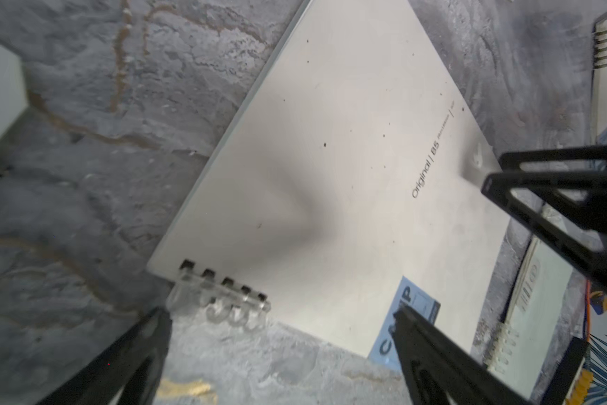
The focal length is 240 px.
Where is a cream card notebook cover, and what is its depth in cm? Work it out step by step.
Position in the image: (332, 203)
Edges: (300, 329), (420, 24)
Size in pixels = sqrt((420 - 300)^2 + (329 - 24)^2) = 328 px
Real size ≈ 19.5 cm
Distance from the camera = focal length * real size / size in pixels = 240 * 19.5 / 328 = 14.3 cm
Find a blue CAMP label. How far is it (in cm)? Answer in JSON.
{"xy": [409, 295], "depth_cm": 17.5}
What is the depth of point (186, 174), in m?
0.099
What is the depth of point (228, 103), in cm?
10.4
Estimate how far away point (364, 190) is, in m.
0.145
